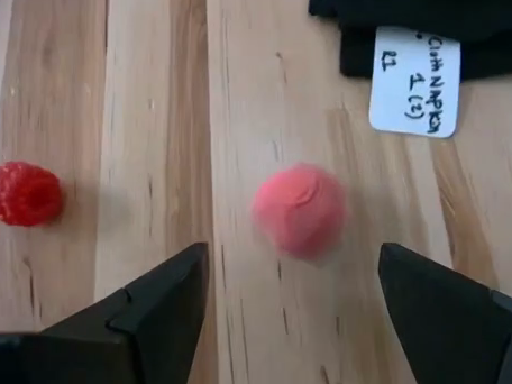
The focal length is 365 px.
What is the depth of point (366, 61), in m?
0.155
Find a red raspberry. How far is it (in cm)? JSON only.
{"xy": [20, 193], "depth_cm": 12.3}
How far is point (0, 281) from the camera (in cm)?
13.5
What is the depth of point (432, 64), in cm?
15.0
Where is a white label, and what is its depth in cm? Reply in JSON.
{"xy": [414, 65], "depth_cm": 15.1}
